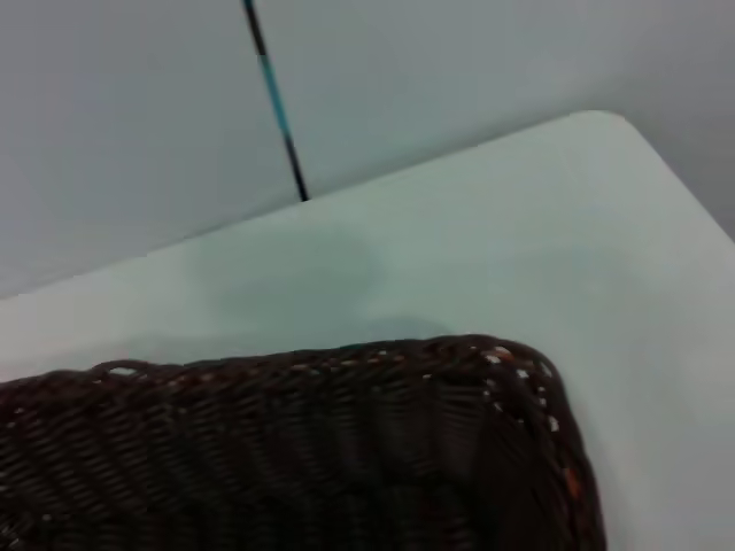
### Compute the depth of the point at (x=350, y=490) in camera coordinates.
Roughly 393 mm.

